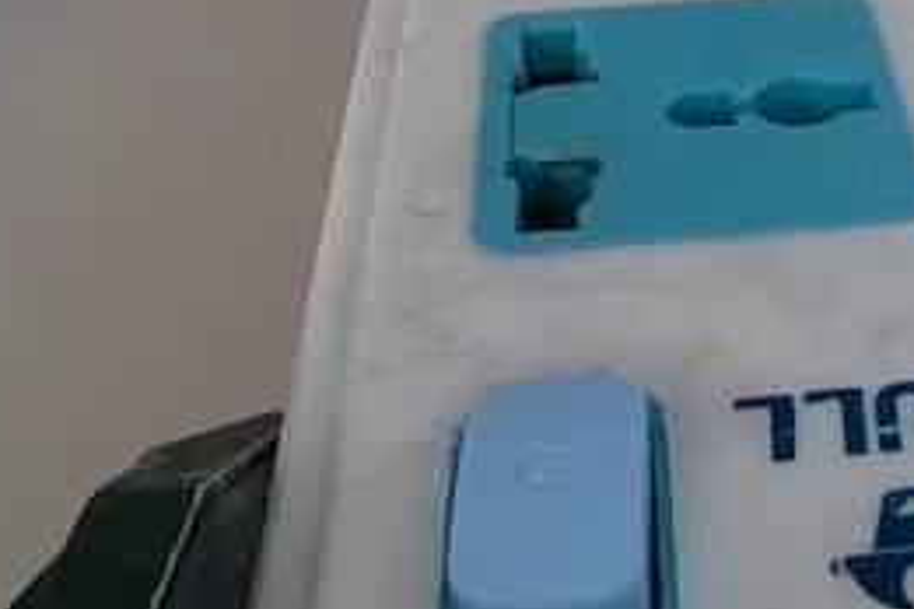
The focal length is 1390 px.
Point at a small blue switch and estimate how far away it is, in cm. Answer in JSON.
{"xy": [551, 519], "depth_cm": 7.4}
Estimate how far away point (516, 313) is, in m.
0.092
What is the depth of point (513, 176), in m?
0.107
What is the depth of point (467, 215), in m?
0.101
